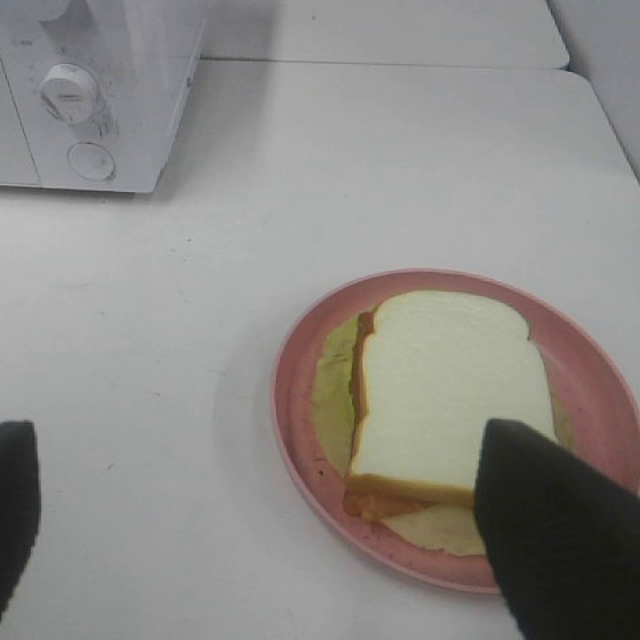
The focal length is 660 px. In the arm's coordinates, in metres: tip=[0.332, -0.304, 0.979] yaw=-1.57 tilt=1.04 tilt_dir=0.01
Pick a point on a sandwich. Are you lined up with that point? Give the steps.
Sandwich: pixel (438, 394)
Where the gripper would land, going straight down: below the picture
Gap right in the picture ≈ 0.102 m
Gap up in the picture ≈ 0.134 m
Picture right, in the arm's axes = (cos(yaw), sin(yaw)) = (cos(-1.57), sin(-1.57)) = (0.001, -1.000)
Picture up, in the arm's axes = (-sin(yaw), cos(yaw)) = (1.000, 0.001)
Move = gap right × picture right + gap up × picture up = 0.102 × (0.001, -1.000) + 0.134 × (1.000, 0.001) = (0.134, -0.102) m
New position = tip + move = (0.332, -0.304) + (0.134, -0.102) = (0.466, -0.406) m
Distance to move = √(0.134² + (-0.102)²) = 0.168 m
Lined up (within 0.02 m)? 0.168 ≥ 0.02, so no
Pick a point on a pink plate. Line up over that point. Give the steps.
Pink plate: pixel (298, 388)
Where the gripper would land, going straight down: below the picture
Gap right in the picture ≈ 0.028 m
Gap up in the picture ≈ 0.161 m
Picture right, in the arm's axes = (cos(yaw), sin(yaw)) = (cos(-1.57), sin(-1.57)) = (0.001, -1.000)
Picture up, in the arm's axes = (-sin(yaw), cos(yaw)) = (1.000, 0.001)
Move = gap right × picture right + gap up × picture up = 0.028 × (0.001, -1.000) + 0.161 × (1.000, 0.001) = (0.161, -0.028) m
New position = tip + move = (0.332, -0.304) + (0.161, -0.028) = (0.493, -0.332) m
Distance to move = √(0.161² + (-0.028)²) = 0.163 m
Lined up before the move (within 0.02 m)? 0.163 ≥ 0.02, so no
